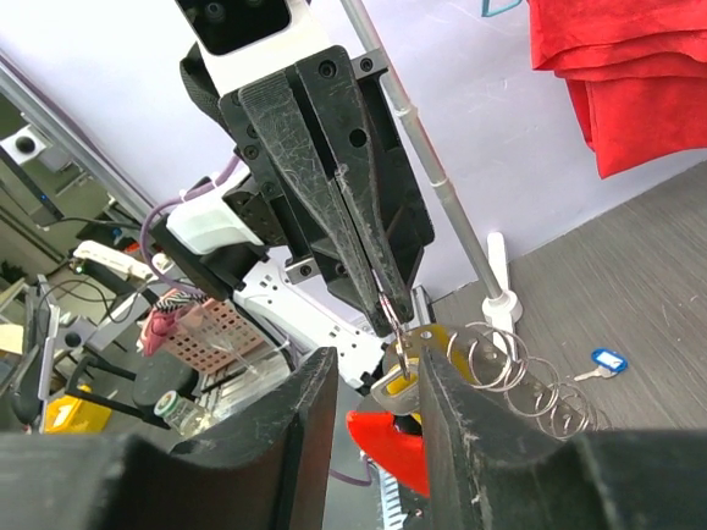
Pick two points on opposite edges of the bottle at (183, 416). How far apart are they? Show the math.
Actual size: about 5.1 cm
Edge pixels: (175, 429), (193, 403)
Size in pixels = sqrt((193 - 175)^2 + (429 - 403)^2) = 32 px
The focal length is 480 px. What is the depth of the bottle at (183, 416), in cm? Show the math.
Distance from the camera = focal length * actual size / size in pixels = 480 * 5.1 / 32 = 76.5 cm
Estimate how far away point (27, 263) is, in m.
4.59
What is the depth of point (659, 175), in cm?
77.9
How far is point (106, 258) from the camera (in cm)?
133.2
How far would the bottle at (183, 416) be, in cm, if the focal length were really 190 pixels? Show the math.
Distance from the camera = focal length * actual size / size in pixels = 190 * 5.1 / 32 = 30.3 cm
